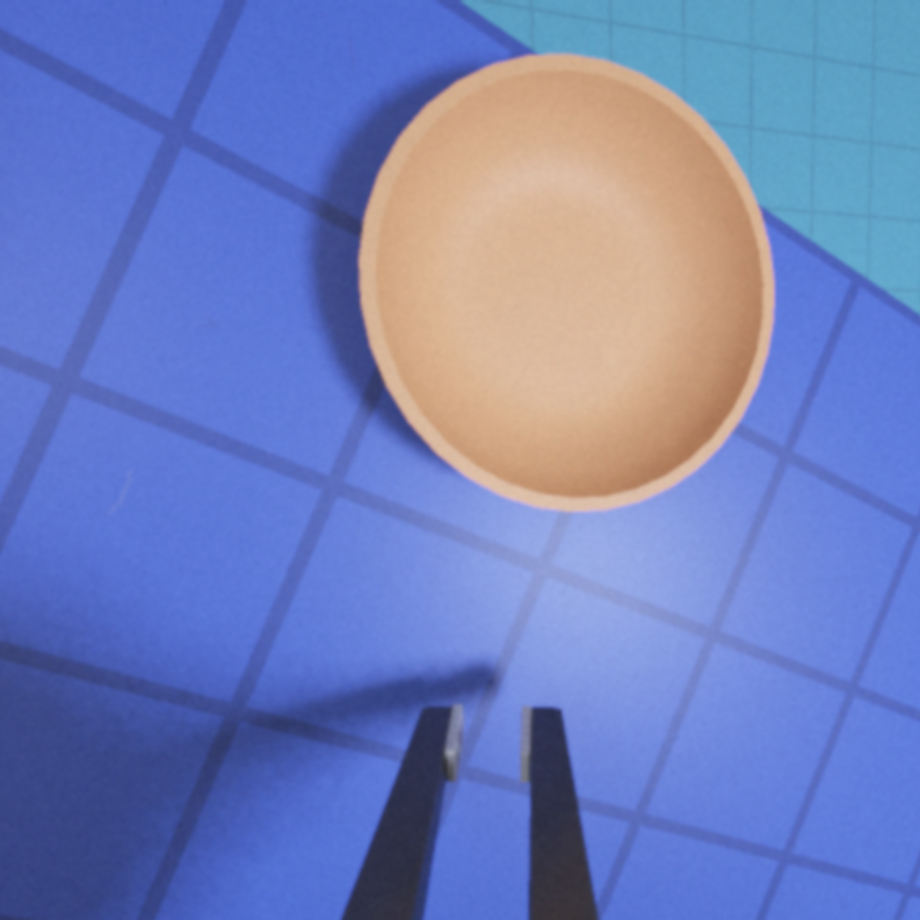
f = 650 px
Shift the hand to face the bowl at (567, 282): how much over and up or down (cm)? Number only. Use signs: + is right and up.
[1.7, 9.2]
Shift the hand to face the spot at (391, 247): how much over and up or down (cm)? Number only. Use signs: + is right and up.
[-1.9, 10.0]
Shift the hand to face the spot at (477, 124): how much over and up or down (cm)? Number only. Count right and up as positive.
[-0.2, 12.4]
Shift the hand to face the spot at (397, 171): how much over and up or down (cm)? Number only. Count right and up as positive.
[-1.7, 11.3]
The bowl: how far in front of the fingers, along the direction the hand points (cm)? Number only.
4.4
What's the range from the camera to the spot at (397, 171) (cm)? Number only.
12.5
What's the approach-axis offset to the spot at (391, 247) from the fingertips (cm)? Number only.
2.1
